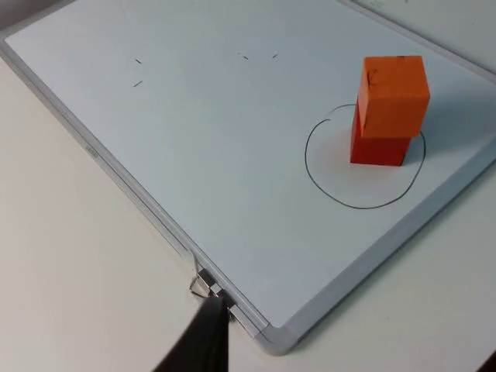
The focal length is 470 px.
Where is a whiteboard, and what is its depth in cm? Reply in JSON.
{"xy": [200, 98], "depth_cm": 55.3}
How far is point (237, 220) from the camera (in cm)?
45.1
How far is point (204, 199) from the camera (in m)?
0.47
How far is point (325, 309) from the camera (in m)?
0.39
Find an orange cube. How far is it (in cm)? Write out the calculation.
Pixel: (393, 94)
Edge pixels: (394, 56), (394, 136)
Span in the image = 136 - 56 = 80 px
Actual span ≈ 6.9 cm
Depth = focal length * actual span / span in the image = 470 * 6.9 / 80 = 40.5 cm
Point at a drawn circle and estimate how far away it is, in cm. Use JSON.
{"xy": [359, 186], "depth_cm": 46.2}
